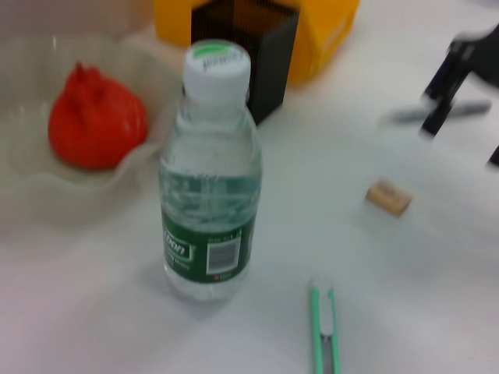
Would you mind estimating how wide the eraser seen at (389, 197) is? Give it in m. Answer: I'd say 0.034 m.
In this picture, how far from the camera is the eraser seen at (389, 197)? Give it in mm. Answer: Maybe 397 mm.
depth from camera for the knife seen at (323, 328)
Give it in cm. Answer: Somewhere near 31.4 cm.
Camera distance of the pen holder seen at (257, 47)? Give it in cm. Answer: The camera is 39.3 cm from the pen holder seen at (257, 47).
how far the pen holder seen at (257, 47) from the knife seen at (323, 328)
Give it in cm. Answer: About 22.7 cm apart.
